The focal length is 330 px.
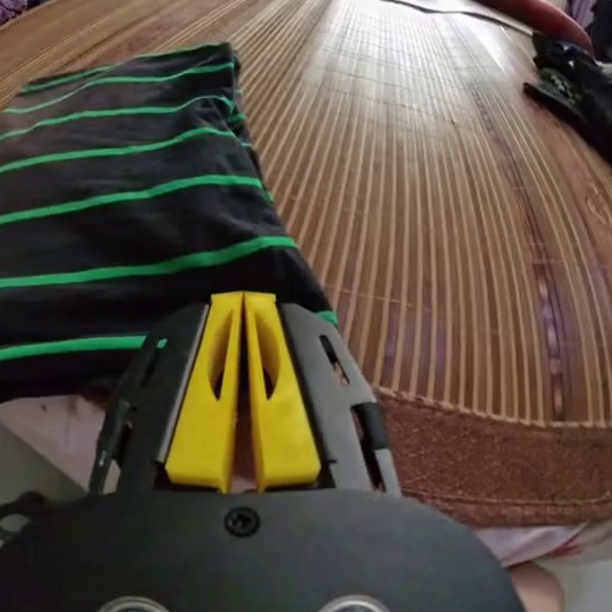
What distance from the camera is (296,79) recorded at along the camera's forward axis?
0.35 meters

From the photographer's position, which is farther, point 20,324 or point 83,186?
point 83,186

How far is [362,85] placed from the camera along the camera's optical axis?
0.36 m

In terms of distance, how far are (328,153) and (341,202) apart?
63 mm

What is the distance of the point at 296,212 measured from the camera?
24.2 centimetres

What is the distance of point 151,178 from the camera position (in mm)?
215

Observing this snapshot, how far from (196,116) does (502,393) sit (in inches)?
12.72

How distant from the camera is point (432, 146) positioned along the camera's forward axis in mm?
314

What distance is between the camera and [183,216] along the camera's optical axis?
0.660ft

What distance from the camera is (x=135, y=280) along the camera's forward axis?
180 mm

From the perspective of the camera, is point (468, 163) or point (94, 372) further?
point (468, 163)

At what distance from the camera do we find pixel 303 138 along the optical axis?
289mm

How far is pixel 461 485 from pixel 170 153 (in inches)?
11.93

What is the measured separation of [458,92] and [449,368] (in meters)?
0.42

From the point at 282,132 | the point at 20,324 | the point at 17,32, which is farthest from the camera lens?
the point at 17,32

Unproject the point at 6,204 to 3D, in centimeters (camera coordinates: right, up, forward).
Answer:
(-23.7, 7.4, 18.4)

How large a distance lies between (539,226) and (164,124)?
0.36 meters

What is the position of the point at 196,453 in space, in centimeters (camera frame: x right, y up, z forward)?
(-2.1, -3.1, 6.4)

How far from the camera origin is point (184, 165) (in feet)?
0.73

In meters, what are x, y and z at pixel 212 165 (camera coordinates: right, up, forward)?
(-0.068, 0.104, 0.226)

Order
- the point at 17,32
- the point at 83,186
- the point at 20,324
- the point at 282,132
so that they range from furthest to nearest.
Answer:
the point at 17,32 → the point at 282,132 → the point at 83,186 → the point at 20,324

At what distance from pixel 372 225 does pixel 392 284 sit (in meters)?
0.05
